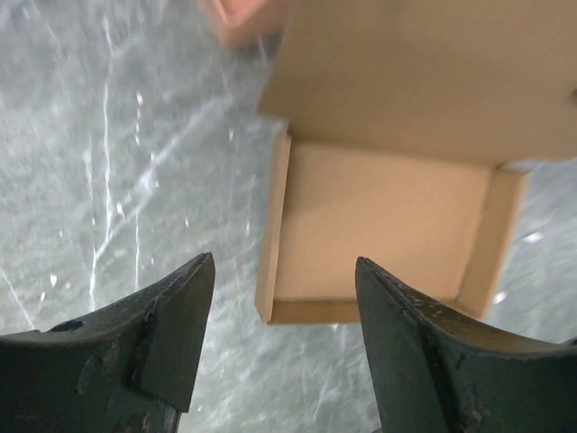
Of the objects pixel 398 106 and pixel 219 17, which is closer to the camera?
pixel 398 106

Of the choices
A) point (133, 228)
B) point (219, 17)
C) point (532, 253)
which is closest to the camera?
point (219, 17)

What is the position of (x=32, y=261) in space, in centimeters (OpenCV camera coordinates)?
(-17.9, 3.0, 24.5)

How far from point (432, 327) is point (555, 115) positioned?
199mm

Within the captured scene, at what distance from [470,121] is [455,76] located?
5.2 centimetres

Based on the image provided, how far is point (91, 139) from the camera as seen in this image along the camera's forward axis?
0.252 m

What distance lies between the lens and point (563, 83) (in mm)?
178

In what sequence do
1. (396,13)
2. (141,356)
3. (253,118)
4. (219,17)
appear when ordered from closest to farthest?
(141,356)
(396,13)
(219,17)
(253,118)

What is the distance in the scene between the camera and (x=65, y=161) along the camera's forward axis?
0.248m

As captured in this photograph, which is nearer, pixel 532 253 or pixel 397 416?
pixel 397 416

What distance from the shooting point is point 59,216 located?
0.815ft

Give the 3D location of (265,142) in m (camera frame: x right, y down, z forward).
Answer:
(-0.018, -0.062, 0.284)

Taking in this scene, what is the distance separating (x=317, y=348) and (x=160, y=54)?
26.6 cm

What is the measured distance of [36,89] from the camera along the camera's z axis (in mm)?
243

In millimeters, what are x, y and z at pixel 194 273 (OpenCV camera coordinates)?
(-32, 19, 121)

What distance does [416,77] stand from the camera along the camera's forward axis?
6.87 inches

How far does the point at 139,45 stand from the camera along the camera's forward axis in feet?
0.848

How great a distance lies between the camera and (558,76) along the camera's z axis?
17.3 cm

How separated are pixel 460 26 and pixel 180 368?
16.7 cm

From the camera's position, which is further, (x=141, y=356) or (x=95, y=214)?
(x=95, y=214)

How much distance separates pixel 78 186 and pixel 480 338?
0.871 feet

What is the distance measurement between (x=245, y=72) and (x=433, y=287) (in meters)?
0.246

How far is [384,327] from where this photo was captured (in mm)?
107
